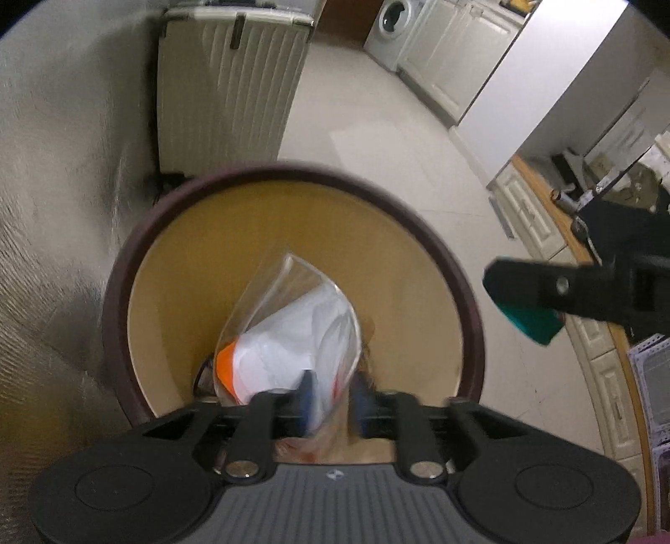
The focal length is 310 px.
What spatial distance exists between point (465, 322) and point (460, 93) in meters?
1.81

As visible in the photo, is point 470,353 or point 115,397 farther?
point 115,397

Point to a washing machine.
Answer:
(393, 29)

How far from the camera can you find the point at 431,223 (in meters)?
1.08

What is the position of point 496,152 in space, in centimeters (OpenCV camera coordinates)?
(81.0, -76.6, 127.8)

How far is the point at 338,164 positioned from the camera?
1.06m

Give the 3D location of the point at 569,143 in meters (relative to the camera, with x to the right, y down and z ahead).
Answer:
(1.214, -0.840, 1.110)

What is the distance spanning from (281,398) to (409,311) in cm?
19.6

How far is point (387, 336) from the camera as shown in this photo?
30.5 centimetres

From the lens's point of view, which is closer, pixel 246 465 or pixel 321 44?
pixel 246 465

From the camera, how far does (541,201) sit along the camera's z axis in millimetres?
1109

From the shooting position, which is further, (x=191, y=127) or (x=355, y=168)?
(x=355, y=168)

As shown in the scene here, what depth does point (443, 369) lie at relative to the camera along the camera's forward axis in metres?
0.22

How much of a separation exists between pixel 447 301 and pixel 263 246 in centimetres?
17.1

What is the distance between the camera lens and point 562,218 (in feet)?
3.40

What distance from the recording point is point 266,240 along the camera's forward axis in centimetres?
27.9

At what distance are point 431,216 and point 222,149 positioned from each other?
761 mm

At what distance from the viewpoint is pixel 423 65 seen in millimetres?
1574

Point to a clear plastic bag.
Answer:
(292,330)
